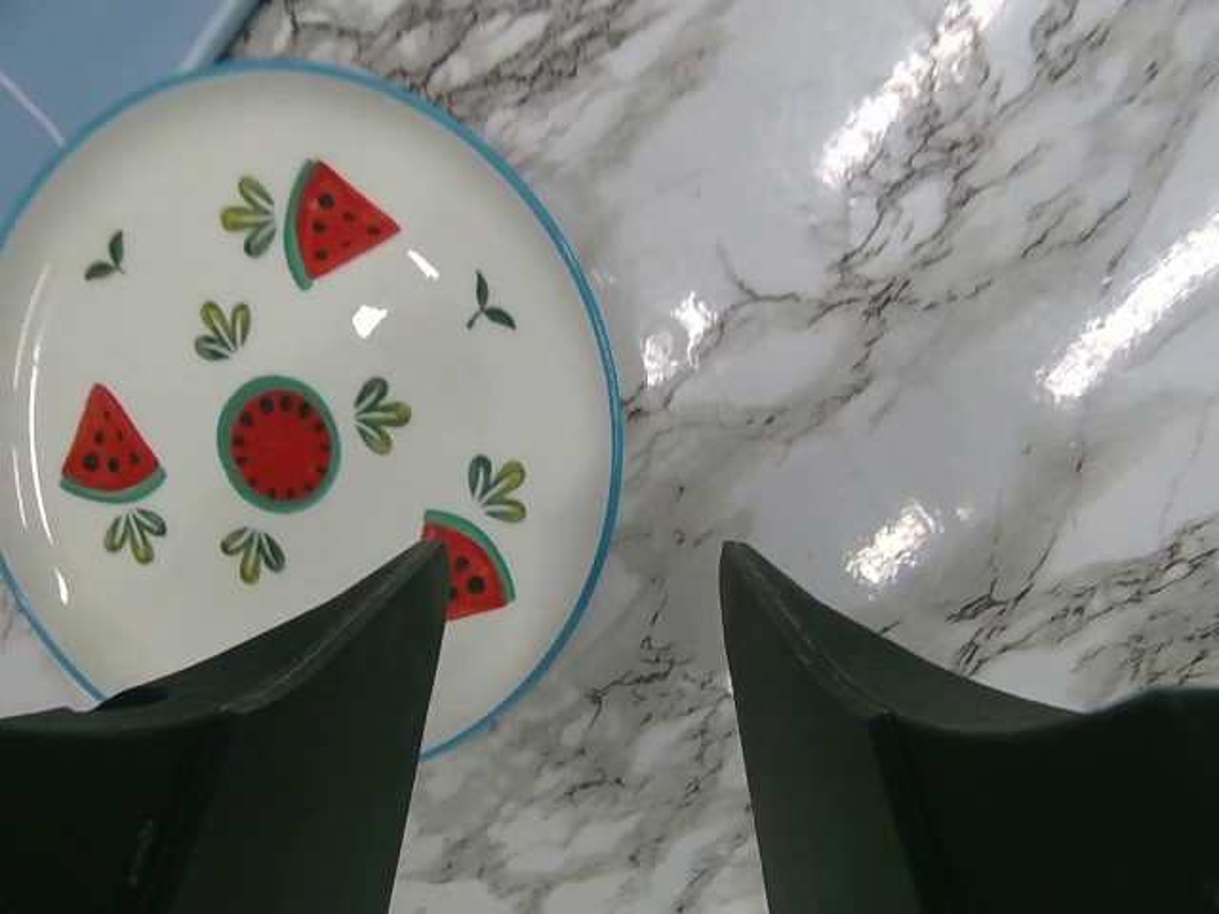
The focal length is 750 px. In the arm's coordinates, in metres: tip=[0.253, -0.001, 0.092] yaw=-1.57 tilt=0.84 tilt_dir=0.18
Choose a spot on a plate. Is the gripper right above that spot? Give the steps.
Plate: at (301, 334)
Spot straight below the gripper: (644, 513)
Offset right in the image ~ -0.098 m
Offset up in the image ~ 0.054 m
Image right, in the arm's axes = (cos(yaw), sin(yaw)) = (cos(-1.57), sin(-1.57)) = (0.001, -1.000)
Image up, in the arm's axes = (-sin(yaw), cos(yaw)) = (1.000, 0.001)
Move = offset right * image right + offset up * image up = -0.098 * (0.001, -1.000) + 0.054 * (1.000, 0.001) = (0.054, 0.098) m
Target = tip + move = (0.253, -0.001) + (0.054, 0.098) = (0.307, 0.097) m
Length of the move = sqrt(0.054**2 + 0.098**2) = 0.112 m
Lined up (within 0.02 m)? 0.112 >= 0.02, so no
